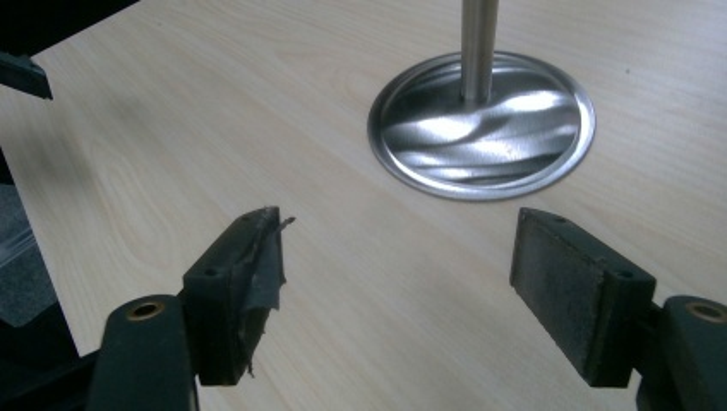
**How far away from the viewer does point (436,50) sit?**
I'd estimate 31.0 cm.

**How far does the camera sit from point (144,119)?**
The camera is 32.6 cm from point (144,119).

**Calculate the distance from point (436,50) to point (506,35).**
About 5.9 cm.

